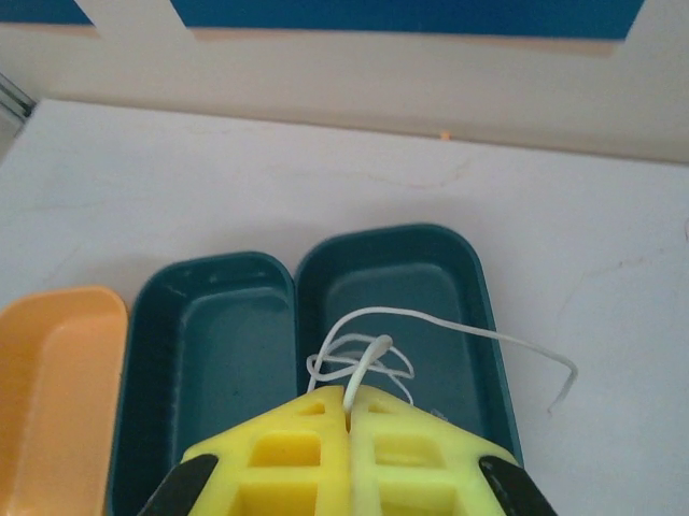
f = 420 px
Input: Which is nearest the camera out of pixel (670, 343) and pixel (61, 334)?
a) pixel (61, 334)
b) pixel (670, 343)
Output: b)
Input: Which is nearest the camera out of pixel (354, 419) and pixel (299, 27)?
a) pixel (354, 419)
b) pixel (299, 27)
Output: a)
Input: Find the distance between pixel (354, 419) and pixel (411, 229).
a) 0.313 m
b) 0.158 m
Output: a)
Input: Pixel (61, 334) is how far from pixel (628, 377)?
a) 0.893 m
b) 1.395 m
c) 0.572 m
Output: c)
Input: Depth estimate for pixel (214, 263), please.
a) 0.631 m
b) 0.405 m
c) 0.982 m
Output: b)
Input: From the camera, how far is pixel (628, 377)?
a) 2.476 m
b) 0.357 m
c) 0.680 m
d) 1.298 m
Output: b)
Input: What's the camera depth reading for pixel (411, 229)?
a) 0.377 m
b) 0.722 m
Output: a)
